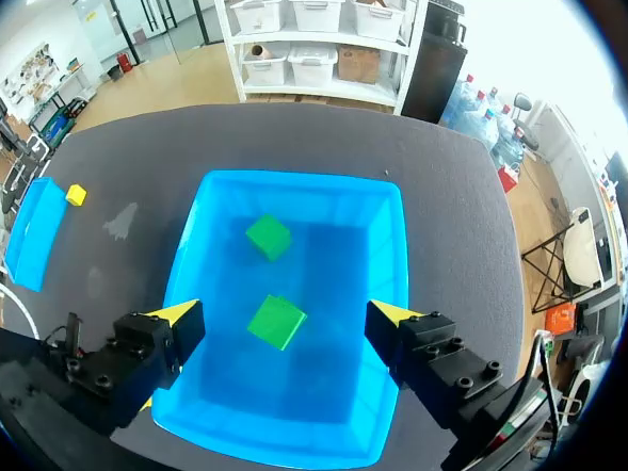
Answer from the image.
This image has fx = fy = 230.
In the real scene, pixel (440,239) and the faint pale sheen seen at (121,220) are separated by 16.9 inches, point to point.
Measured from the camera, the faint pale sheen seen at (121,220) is 9.4 inches away.
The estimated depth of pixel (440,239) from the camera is 9.2 inches.
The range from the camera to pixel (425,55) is 34.5 inches.
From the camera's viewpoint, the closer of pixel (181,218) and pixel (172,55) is pixel (181,218).
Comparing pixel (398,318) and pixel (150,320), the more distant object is pixel (398,318).
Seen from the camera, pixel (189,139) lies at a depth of 11.6 inches.
